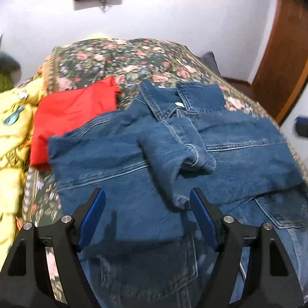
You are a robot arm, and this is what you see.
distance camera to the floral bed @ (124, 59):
19.5 inches.
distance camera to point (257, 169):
7.9 inches.
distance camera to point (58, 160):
7.7 inches.
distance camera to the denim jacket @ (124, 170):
8.0 inches.
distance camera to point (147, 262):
4.9 inches.
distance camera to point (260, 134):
10.2 inches.
